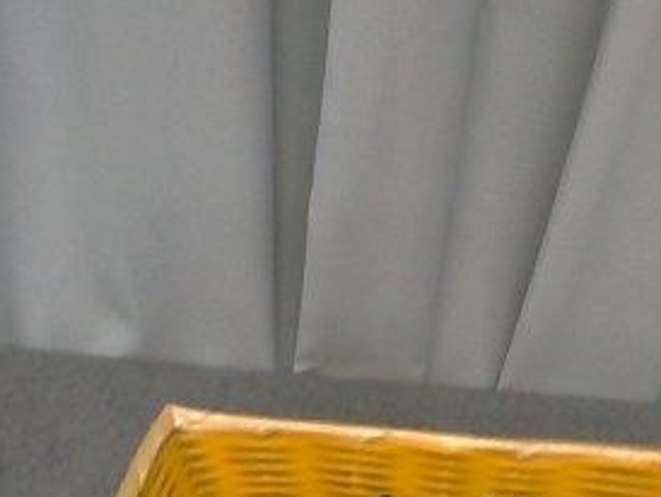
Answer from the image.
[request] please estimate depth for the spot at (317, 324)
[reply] About 57.2 cm.
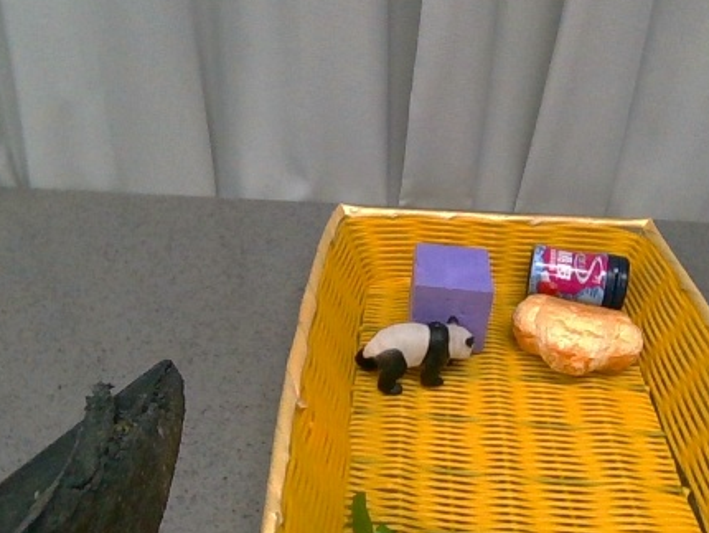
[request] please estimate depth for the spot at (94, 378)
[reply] About 49.9 cm.
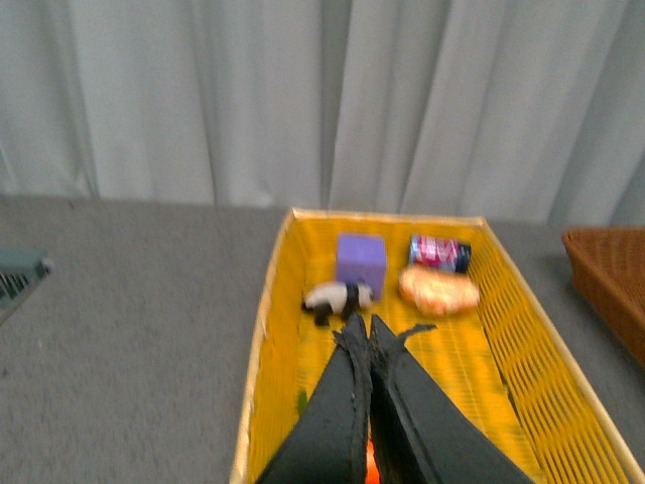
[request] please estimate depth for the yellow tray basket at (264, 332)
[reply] About 37.8 cm.
